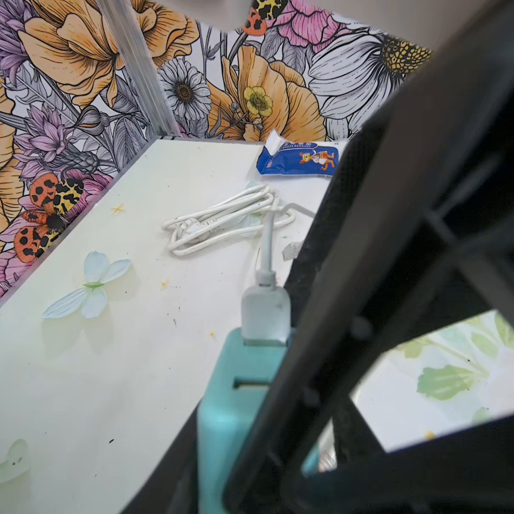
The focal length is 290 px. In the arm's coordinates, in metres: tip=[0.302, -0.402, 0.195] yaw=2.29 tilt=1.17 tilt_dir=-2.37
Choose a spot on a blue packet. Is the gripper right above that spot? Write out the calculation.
Blue packet: pixel (287, 157)
Where the gripper would land: (305, 469)
Gap right in the picture ≈ -0.005 m
Gap up in the picture ≈ 0.389 m
Picture right, in the arm's axes = (cos(yaw), sin(yaw)) = (cos(2.29), sin(2.29)) = (-0.659, 0.752)
Picture up, in the arm's axes = (-sin(yaw), cos(yaw)) = (-0.752, -0.659)
Move = gap right * picture right + gap up * picture up = -0.005 * (-0.659, 0.752) + 0.389 * (-0.752, -0.659) = (-0.289, -0.260) m
Target = tip + move = (0.302, -0.402) + (-0.289, -0.260) = (0.013, -0.662) m
Length of the move = sqrt((-0.289)^2 + (-0.260)^2) = 0.389 m
Lined up (within 0.02 m)? 0.389 >= 0.02, so no
